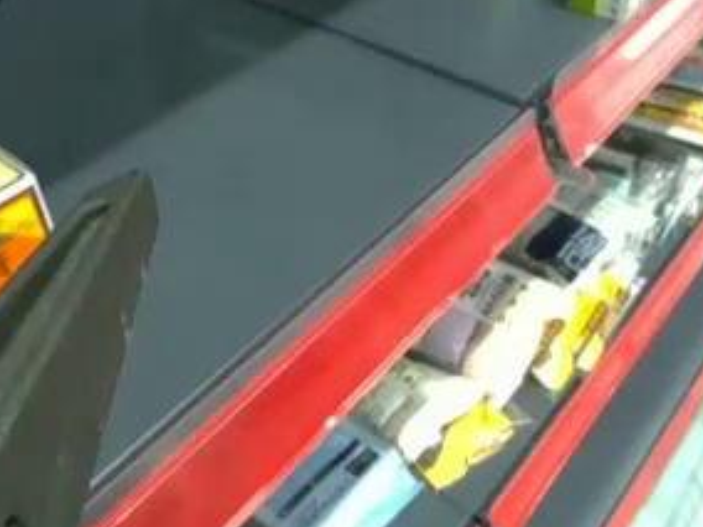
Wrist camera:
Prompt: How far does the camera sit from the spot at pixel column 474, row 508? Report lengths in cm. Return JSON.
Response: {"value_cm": 71.1}

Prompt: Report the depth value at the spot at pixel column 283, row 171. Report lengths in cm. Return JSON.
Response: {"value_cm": 37.9}

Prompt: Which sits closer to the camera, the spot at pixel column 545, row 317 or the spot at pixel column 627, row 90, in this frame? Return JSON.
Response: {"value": "spot at pixel column 627, row 90"}

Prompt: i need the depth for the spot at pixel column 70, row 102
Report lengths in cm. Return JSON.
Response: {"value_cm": 44.0}

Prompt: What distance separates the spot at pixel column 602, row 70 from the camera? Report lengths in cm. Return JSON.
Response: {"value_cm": 43.4}

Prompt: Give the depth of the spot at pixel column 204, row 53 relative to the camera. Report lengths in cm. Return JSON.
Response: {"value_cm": 46.6}

